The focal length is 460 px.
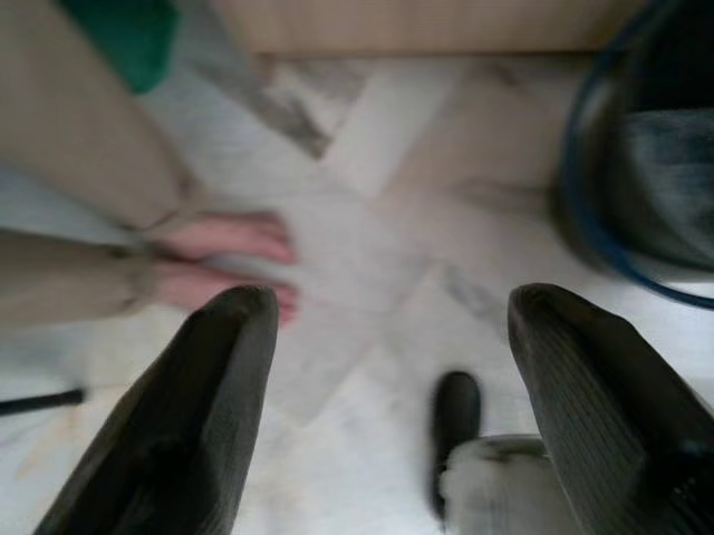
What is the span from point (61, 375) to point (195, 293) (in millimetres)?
293

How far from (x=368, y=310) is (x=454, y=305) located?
0.12 meters

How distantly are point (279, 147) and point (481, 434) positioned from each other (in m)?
0.52

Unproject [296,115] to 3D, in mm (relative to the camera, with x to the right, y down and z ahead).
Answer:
(-101, -239, 724)

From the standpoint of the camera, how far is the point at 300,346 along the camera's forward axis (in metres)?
0.66

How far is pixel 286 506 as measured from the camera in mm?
634

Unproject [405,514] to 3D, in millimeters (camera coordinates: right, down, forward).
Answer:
(64, 345, 619)

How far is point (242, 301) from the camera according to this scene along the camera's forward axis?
8.1 cm

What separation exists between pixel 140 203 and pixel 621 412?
0.52 m

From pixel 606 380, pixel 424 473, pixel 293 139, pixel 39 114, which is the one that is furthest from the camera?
pixel 293 139

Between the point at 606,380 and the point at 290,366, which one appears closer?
the point at 606,380

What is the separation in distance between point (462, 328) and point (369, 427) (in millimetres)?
192

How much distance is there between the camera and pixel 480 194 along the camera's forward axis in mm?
694

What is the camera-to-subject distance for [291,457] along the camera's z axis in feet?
2.10

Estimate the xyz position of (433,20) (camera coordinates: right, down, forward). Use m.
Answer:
(0.092, -0.304, 0.562)

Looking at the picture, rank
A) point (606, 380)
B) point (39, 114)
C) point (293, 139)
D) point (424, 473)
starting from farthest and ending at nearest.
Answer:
point (293, 139), point (424, 473), point (39, 114), point (606, 380)

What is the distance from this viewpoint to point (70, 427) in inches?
27.35

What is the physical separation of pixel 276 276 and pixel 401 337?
206 mm

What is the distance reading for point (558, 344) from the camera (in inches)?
3.02

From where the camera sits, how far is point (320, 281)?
2.205 feet

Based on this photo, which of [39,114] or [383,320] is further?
[383,320]

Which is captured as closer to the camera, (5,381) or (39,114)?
(39,114)

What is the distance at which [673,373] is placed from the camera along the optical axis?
64 millimetres
